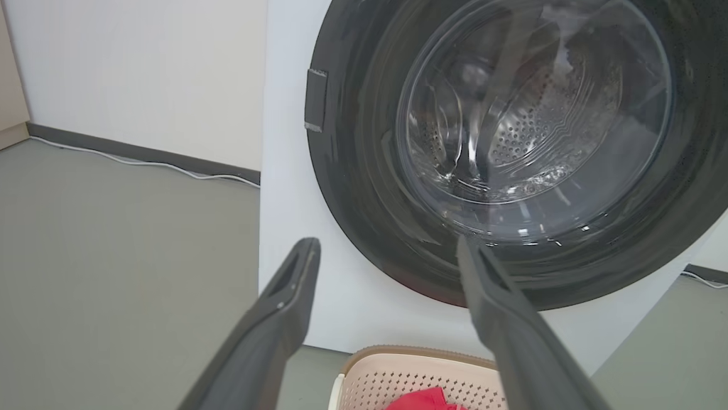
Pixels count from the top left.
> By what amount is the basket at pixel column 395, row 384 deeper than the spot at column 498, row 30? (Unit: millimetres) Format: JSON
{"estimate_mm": 164}
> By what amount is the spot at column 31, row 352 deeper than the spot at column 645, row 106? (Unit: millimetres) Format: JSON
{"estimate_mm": 206}
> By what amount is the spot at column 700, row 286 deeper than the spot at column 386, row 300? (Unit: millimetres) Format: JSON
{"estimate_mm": 391}
